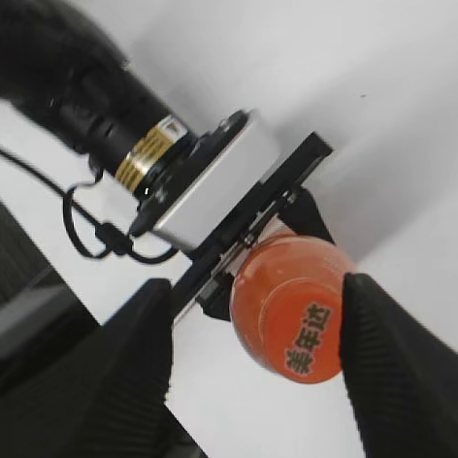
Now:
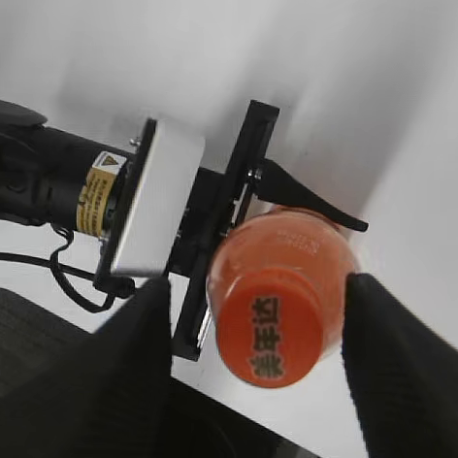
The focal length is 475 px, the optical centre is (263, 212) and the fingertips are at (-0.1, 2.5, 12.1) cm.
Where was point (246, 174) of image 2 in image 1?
[281, 193]
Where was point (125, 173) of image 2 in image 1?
[190, 147]
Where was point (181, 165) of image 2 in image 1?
[252, 166]
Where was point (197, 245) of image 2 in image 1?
[218, 239]
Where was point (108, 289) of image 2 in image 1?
[111, 243]
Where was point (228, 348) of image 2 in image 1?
[270, 336]
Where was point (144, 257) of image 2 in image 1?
[186, 229]
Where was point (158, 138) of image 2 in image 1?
[246, 133]
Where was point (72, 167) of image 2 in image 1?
[139, 118]
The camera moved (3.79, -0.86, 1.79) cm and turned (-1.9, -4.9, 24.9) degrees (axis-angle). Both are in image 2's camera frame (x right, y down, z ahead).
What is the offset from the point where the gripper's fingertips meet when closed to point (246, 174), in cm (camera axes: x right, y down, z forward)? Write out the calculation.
Same point in image 1: (281, 193)
Lens distortion: small
With the camera's turn undone = (281, 193) rotated by (1.9, 4.9, -24.9) degrees = (308, 163)
Disparity in x = 308 - 246 = 62 px
Pixels from centre = 308 - 263 = 45 px
Depth = (focal length * move right - pixels from centre * move ahead) / disparity = (475 * 3.79 - 45 * 1.79) / 62 = (1800.25 - 80.55) / 62 = 1719.7 / 62 = 27.7 cm
Right of the camera = (x - centre x) * depth / focal length = (246 - 263) * 27.7 / 475 = -1.0 cm
Down from the camera = (y - centre y) * depth / focal length = (174 - 212) * 27.7 / 475 = -2.2 cm
Offset = (right, down, depth) - fingertips = (-1.0, -2.2, 27.7) - (-0.1, 2.5, 12.1) = (-0.9, -4.7, 15.6) cm
Between the fingers? no
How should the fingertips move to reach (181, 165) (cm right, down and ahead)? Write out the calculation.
Same point in image 1: (252, 166)
Lens distortion: small
With the camera's turn undone = (252, 166) rotated by (1.9, 4.9, -24.9) degrees = (270, 151)
Disparity in x = 270 - 181 = 89 px
Pixels from centre = 270 - 263 = 7 px
Depth = (focal length * move right - pixels from centre * move ahead) / disparity = (475 * 3.79 - 7 * 1.79) / 89 = (1800.25 - 12.53) / 89 = 1787.72 / 89 = 20.1 cm
Right of the camera = (x - centre x) * depth / focal length = (181 - 263) * 20.1 / 475 = -3.5 cm
Down from the camera = (y - centre y) * depth / focal length = (165 - 212) * 20.1 / 475 = -2.0 cm
Offset = (right, down, depth) - fingertips = (-3.5, -2.0, 20.1) - (-0.1, 2.5, 12.1) = (-3.4, -4.5, 8.0) cm
Between the fingers? no
